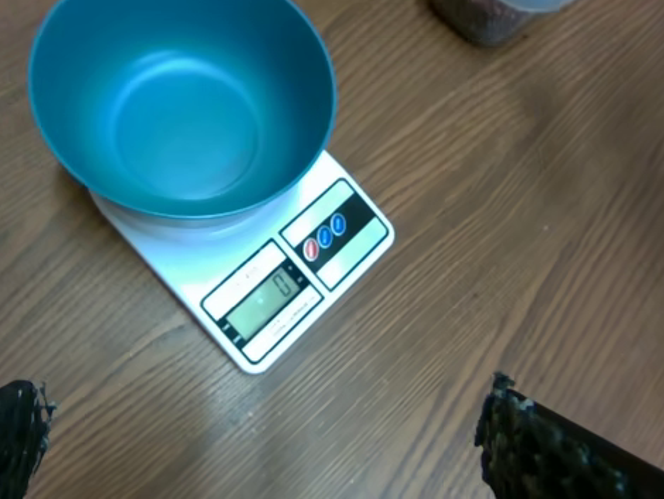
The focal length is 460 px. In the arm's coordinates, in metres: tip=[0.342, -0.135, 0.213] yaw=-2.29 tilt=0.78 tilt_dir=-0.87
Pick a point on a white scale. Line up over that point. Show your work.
White scale: pixel (257, 267)
Spot straight below the gripper: (215, 400)
Offset right in the picture ≈ 0.024 m
Offset up in the picture ≈ 0.085 m
Picture right, in the arm's axes = (cos(yaw), sin(yaw)) = (cos(-2.29), sin(-2.29)) = (-0.659, -0.752)
Picture up, in the arm's axes = (-sin(yaw), cos(yaw)) = (0.752, -0.659)
Move = offset right * picture right + offset up * picture up = 0.024 * (-0.659, -0.752) + 0.085 * (0.752, -0.659) = (0.048, -0.074) m
Target = tip + move = (0.342, -0.135) + (0.048, -0.074) = (0.390, -0.209) m
Distance to move = sqrt(0.048^2 + (-0.074)^2) = 0.088 m
Lined up before the move (within 0.02 m)? 0.088 >= 0.02, so no
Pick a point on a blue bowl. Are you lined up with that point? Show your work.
Blue bowl: pixel (182, 75)
Spot straight below the gripper: (215, 400)
Offset right in the picture ≈ -0.033 m
Offset up in the picture ≈ 0.213 m
Picture right, in the arm's axes = (cos(yaw), sin(yaw)) = (cos(-2.29), sin(-2.29)) = (-0.659, -0.752)
Picture up, in the arm's axes = (-sin(yaw), cos(yaw)) = (0.752, -0.659)
Move = offset right * picture right + offset up * picture up = -0.033 * (-0.659, -0.752) + 0.213 * (0.752, -0.659) = (0.182, -0.116) m
Target = tip + move = (0.342, -0.135) + (0.182, -0.116) = (0.524, -0.251) m
Distance to move = sqrt(0.182^2 + (-0.116)^2) = 0.216 m
Lined up (within 0.02 m)? 0.216 >= 0.02, so no
